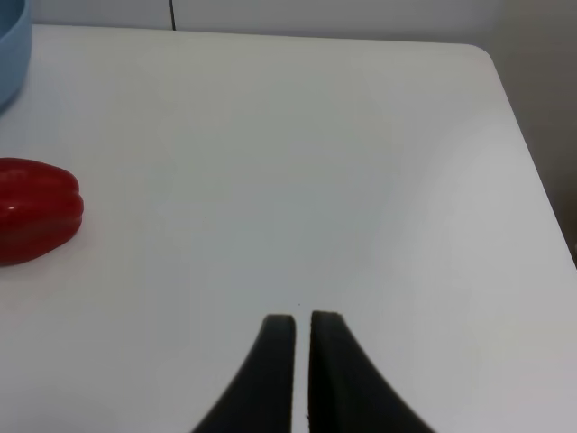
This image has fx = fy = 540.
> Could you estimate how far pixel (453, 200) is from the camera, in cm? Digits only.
47.1
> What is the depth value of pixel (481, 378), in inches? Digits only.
14.4
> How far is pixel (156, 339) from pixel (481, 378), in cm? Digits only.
22.4
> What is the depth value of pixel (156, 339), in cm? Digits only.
38.3
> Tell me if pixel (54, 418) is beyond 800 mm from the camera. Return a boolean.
false
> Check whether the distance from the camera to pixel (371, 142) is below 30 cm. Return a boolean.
false
